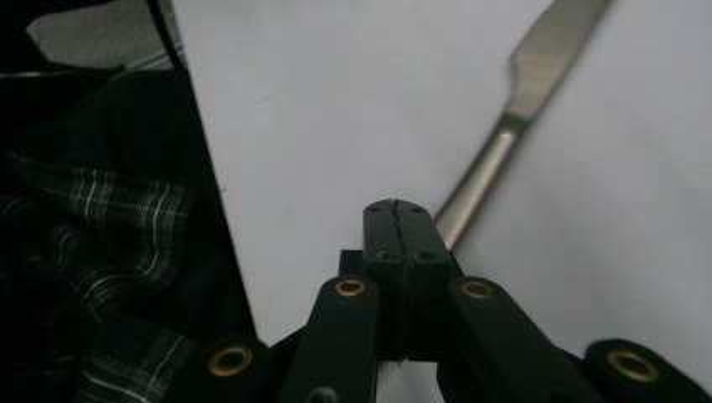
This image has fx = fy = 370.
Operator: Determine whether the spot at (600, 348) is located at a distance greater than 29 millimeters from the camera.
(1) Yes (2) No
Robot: 1
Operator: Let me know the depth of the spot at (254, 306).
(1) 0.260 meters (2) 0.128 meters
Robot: 2
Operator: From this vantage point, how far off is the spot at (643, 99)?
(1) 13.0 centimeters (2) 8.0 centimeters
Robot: 1
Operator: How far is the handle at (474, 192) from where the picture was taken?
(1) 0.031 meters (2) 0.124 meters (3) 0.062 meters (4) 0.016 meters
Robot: 2
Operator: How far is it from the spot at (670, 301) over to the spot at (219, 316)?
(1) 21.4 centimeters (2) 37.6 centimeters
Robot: 1
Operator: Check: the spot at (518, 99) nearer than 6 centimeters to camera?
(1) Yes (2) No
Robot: 2
